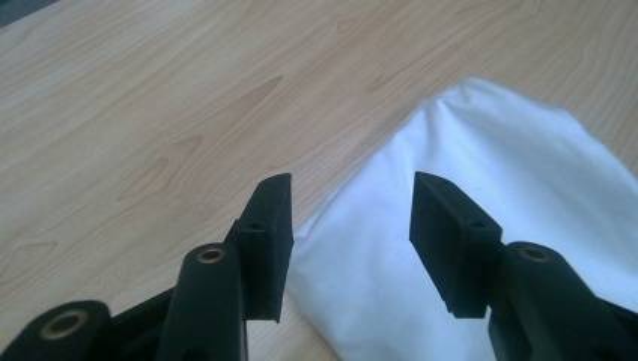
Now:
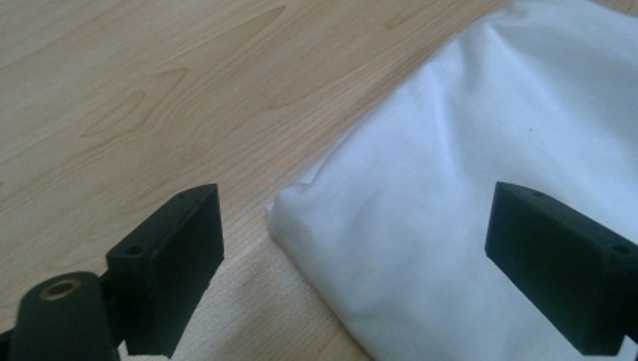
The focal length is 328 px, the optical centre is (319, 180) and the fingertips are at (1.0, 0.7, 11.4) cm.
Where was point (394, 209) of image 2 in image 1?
[373, 257]
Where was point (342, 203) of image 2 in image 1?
[331, 253]
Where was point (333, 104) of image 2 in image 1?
[324, 163]
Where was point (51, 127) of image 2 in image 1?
[93, 192]
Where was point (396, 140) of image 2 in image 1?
[375, 197]
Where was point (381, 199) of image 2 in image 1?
[362, 248]
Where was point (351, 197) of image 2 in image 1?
[338, 248]
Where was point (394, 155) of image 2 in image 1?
[373, 210]
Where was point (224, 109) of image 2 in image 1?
[234, 170]
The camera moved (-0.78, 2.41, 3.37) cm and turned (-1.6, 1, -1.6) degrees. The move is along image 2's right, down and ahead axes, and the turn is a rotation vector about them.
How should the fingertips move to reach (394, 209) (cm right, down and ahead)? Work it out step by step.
Match in image 1: (373, 257)
Lens distortion: small
Without the rotation = (373, 257) rotated by (1.6, -1, 1.6) degrees = (365, 249)
Disparity in y = 249 - 209 = 40 px
Pixels from centre = 249 - 180 = 69 px
Depth = (focal length * move down - pixels from centre * move ahead) / disparity = (328 * 2.41 - 69 * 3.37) / 40 = (790.48 - 232.53) / 40 = 557.95 / 40 = 13.9 cm
Right of the camera = (x - centre x) * depth / focal length = (394 - 319) * 13.9 / 328 = 3.2 cm
Down from the camera = (y - centre y) * depth / focal length = (209 - 180) * 13.9 / 328 = 1.2 cm
From the fingertips = (right, down, depth) - fingertips = (3.2, 1.2, 13.9) - (1.0, 0.7, 11.4) = (2.2, 0.5, 2.5) cm
Between the fingers? no
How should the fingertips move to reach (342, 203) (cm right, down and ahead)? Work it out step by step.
Match in image 1: (331, 253)
Lens distortion: small
Without the rotation = (331, 253) rotated by (1.6, -1, 1.6) degrees = (323, 244)
Disparity in y = 244 - 203 = 41 px
Pixels from centre = 244 - 180 = 64 px
Depth = (focal length * move down - pixels from centre * move ahead) / disparity = (328 * 2.41 - 64 * 3.37) / 41 = (790.48 - 215.68) / 41 = 574.8 / 41 = 14.0 cm
Right of the camera = (x - centre x) * depth / focal length = (342 - 319) * 14.0 / 328 = 1.0 cm
Down from the camera = (y - centre y) * depth / focal length = (203 - 180) * 14.0 / 328 = 1.0 cm
From the fingertips = (right, down, depth) - fingertips = (1.0, 1.0, 14.0) - (1.0, 0.7, 11.4) = (0.0, 0.3, 2.6) cm
Between the fingers? no
